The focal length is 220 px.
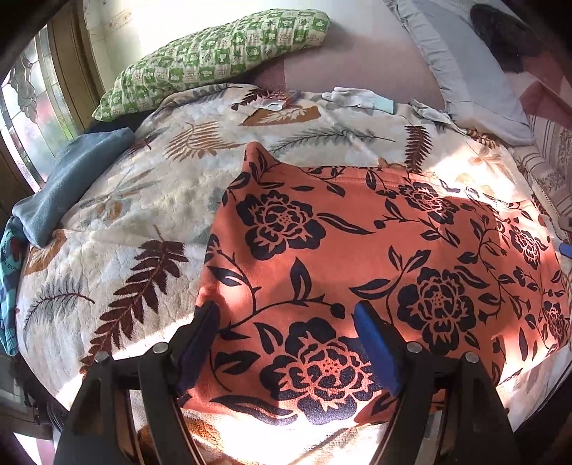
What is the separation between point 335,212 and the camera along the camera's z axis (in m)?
0.20

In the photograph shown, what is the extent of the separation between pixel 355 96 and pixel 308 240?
0.45 m

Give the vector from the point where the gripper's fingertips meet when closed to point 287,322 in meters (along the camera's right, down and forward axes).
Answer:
(0.002, 0.017, 0.011)

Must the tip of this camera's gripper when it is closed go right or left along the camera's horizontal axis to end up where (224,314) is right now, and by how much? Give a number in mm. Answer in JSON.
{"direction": "left", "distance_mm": 42}

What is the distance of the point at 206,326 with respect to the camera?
0.303 feet

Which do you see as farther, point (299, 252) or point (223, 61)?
point (223, 61)

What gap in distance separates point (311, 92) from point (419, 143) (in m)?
0.31

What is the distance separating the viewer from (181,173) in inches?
11.25

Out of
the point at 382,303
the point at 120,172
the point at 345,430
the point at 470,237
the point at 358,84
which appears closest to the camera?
the point at 345,430

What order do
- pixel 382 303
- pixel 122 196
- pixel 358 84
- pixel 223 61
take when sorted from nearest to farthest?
pixel 382 303 < pixel 122 196 < pixel 223 61 < pixel 358 84

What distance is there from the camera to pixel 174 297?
0.574ft

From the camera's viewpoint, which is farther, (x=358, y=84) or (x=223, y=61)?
(x=358, y=84)

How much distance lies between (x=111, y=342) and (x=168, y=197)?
0.19 m

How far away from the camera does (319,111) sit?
38.4cm

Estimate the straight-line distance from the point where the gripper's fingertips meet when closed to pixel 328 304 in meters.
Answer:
0.04

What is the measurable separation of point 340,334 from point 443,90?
633 mm

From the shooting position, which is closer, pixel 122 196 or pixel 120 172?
pixel 122 196

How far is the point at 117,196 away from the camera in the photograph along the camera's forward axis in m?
0.27

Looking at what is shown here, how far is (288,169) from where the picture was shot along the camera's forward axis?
240 millimetres

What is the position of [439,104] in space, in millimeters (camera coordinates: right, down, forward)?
(415, -378, 388)

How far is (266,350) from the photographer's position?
130mm

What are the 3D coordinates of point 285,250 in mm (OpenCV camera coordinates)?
(0, 4, 174)

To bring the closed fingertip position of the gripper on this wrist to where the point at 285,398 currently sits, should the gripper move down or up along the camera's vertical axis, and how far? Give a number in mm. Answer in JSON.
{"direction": "down", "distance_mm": 56}

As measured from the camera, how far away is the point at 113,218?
0.788ft

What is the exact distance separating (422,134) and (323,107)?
0.22 m

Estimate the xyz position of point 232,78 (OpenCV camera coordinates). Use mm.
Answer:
(-136, -435, 438)

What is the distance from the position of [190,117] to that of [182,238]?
363 mm
